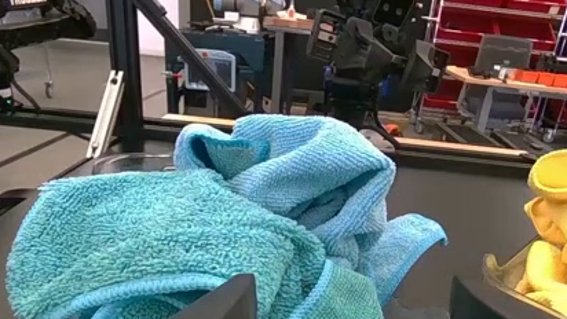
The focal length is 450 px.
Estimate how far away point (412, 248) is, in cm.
25.5
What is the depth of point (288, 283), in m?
0.193
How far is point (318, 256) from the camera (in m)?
0.209
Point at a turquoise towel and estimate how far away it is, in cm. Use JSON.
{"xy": [299, 162], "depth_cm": 21.9}
